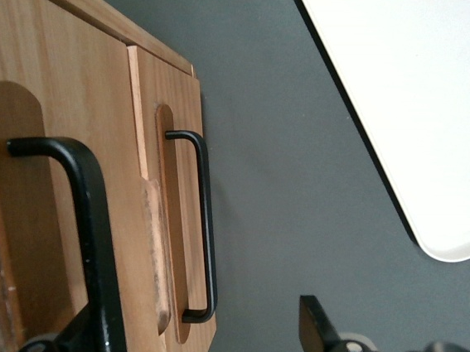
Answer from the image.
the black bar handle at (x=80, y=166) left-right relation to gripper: Left
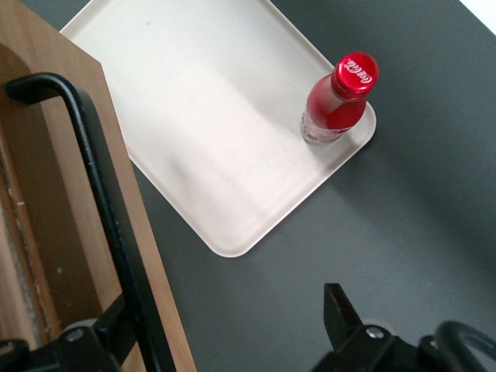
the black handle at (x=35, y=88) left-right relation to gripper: Left
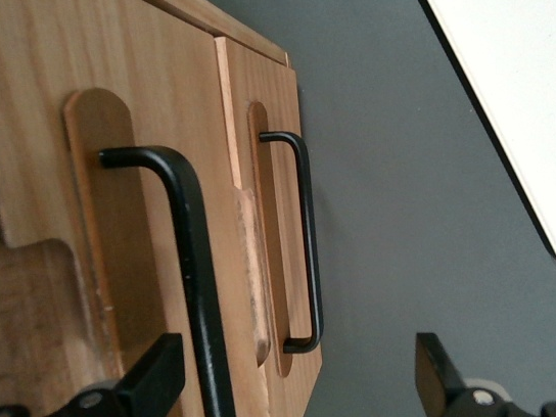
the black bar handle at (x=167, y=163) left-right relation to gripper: Left
